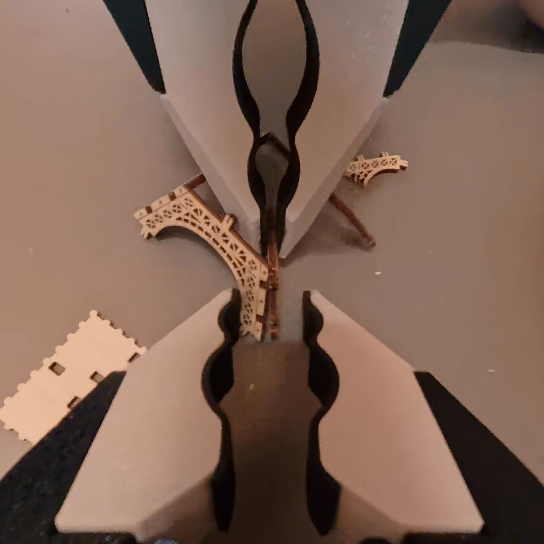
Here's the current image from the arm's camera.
How far is the notched square plate near x=65, y=370 from where the picture was taken in m?

0.132 meters.

The lattice tower assembly near x=209, y=236 or the point at x=124, y=541, farther from camera?

The lattice tower assembly near x=209, y=236.

Let me know the depth of the table near x=4, y=221. In m, please.

0.153 meters.

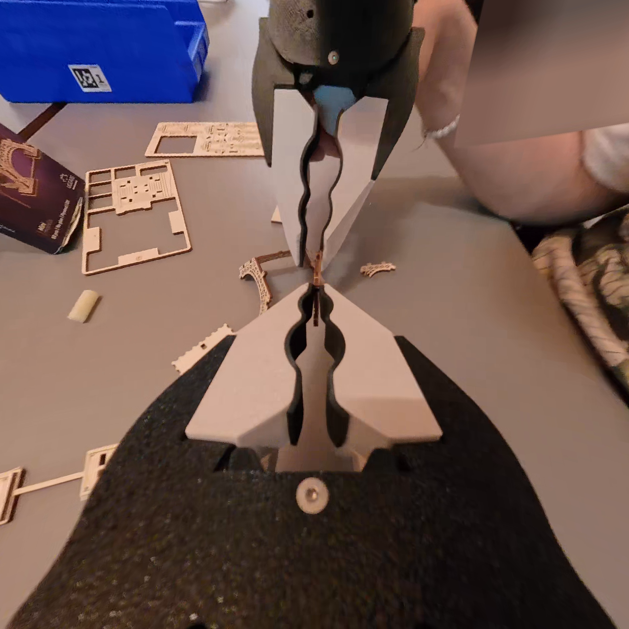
How far is the blue bin near x=102, y=47 from where the picture was taken in m?

0.349 meters.

The thin wooden lattice strip near x=317, y=272 or the point at x=619, y=176, farther from camera?

The point at x=619, y=176.

Let me know the depth of the purple box near x=34, y=200. In m, please.

0.226 meters.

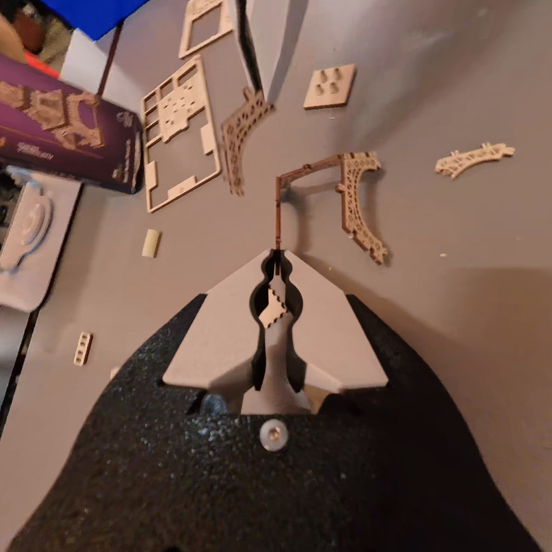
How far is the matte grey tabletop near x=448, y=89 from where the picture was taken in m?

0.140 meters.

The point at x=435, y=184 or the point at x=415, y=45, farther from camera?

The point at x=415, y=45.

Let me know the depth of the point at x=504, y=324. In m, please.

0.108 meters.

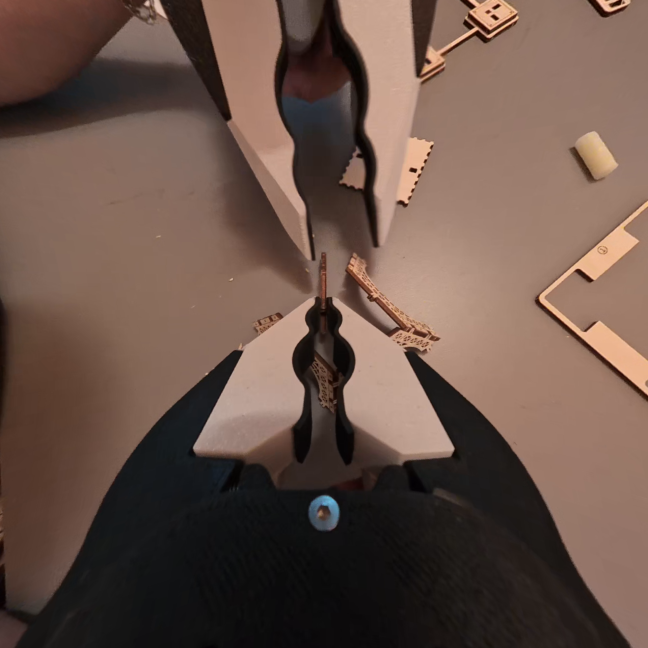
How far is the point at x=514, y=145 from where the picture was taken in m?

0.169 meters.

The point at x=146, y=463 or the notched square plate near x=413, y=172, farther from camera?

The notched square plate near x=413, y=172.

Let me know the depth of the pale block near x=596, y=156. In m, please.

0.154 meters.

